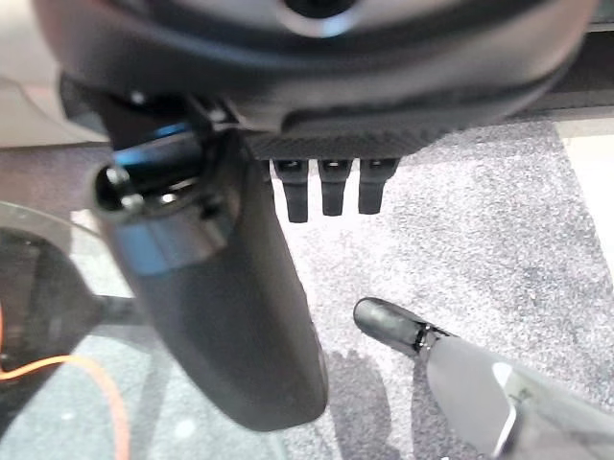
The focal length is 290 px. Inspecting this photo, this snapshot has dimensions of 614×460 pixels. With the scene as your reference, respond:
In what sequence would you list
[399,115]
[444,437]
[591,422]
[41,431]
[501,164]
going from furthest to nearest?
[501,164], [444,437], [41,431], [591,422], [399,115]

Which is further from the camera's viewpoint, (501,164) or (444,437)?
(501,164)

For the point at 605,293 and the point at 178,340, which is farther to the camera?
the point at 605,293

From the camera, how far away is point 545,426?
0.557 ft

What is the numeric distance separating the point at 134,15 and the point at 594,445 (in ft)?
0.806

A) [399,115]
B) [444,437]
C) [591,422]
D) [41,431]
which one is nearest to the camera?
[399,115]

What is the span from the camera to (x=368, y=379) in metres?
0.466

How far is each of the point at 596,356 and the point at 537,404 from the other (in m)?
0.388

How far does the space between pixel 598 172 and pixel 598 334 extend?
28.2 centimetres

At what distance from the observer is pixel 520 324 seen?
0.459m

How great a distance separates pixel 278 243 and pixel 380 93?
4.2 centimetres

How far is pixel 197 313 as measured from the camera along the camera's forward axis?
0.213 feet

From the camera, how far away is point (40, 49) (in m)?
0.362

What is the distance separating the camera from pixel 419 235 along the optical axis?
1.692ft

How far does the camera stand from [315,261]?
1.726ft

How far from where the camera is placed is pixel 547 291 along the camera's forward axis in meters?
0.466

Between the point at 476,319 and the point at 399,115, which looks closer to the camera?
the point at 399,115

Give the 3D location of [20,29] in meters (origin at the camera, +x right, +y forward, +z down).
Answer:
(-0.352, 0.346, -0.258)

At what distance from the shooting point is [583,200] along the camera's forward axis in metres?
0.494

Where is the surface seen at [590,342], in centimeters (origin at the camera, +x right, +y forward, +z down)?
(43.9, 43.8, 16.2)

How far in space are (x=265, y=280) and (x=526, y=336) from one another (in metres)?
0.544

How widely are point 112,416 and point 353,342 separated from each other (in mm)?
365

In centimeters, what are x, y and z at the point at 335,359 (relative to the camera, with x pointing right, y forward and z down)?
(5.0, 48.0, 20.3)
